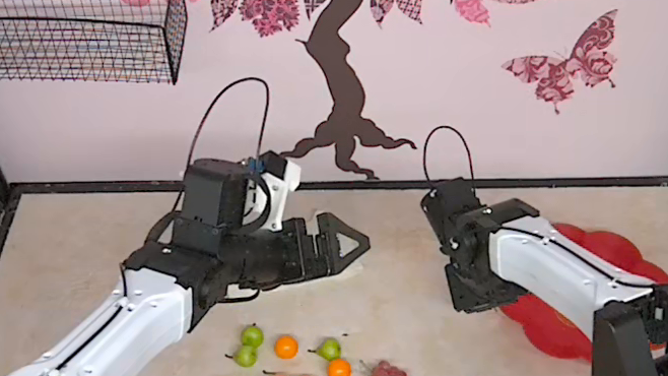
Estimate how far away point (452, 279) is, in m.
0.966
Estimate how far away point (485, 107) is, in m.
1.184
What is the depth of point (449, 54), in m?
1.102
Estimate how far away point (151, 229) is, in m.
0.711
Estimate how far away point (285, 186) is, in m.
0.812
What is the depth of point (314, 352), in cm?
102.6
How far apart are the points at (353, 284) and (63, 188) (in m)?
0.539
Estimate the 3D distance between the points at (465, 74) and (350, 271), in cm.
35.3
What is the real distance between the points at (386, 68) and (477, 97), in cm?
15.9
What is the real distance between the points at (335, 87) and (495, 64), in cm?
24.7
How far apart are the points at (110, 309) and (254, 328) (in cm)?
46.7
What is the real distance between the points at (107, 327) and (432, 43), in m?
0.725
